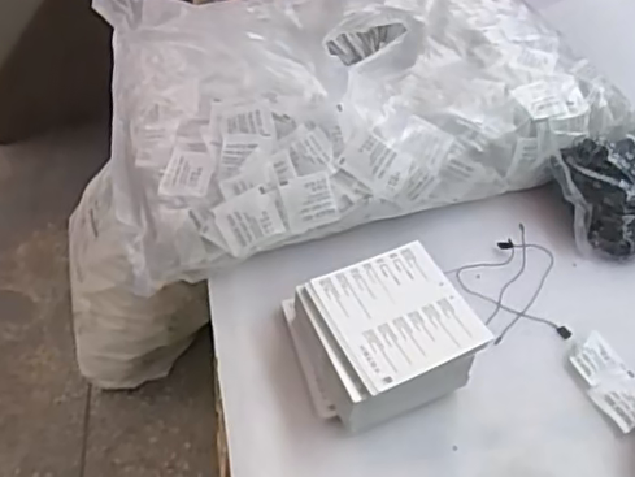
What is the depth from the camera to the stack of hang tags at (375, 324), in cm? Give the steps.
Opposite edges: (309, 395), (486, 325)
Real size across the view ≈ 13.4 cm
Size in pixels = √((486 − 309)² + (395 − 325)²) = 190 px
Focal length ≈ 740 px
Depth = focal length × real size ÷ size in pixels = 740 × 13.4 ÷ 190 = 52.2 cm
